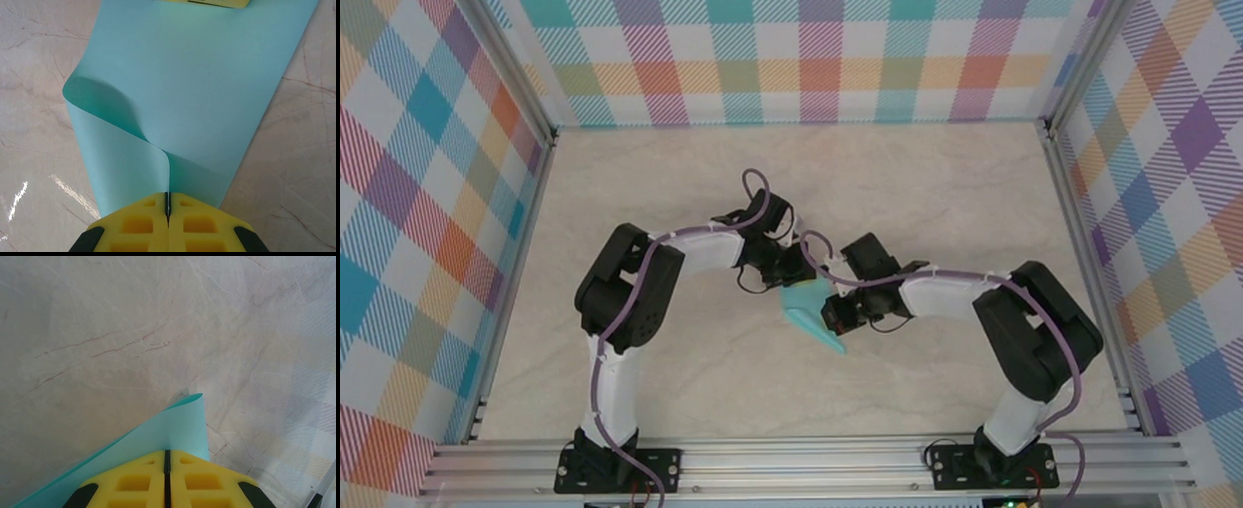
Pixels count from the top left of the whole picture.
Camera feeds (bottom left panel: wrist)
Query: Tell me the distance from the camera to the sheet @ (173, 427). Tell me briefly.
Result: Measured from the camera, the sheet @ (173, 427) is 3.5 inches away.
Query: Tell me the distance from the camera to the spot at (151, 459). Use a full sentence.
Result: Measured from the camera, the spot at (151, 459) is 3.1 inches away.
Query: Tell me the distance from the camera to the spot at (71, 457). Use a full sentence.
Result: Measured from the camera, the spot at (71, 457) is 2.6 inches away.
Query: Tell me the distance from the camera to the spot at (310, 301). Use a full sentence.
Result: Measured from the camera, the spot at (310, 301) is 6.0 inches away.
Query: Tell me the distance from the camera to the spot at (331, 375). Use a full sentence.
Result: Measured from the camera, the spot at (331, 375) is 9.9 inches away.
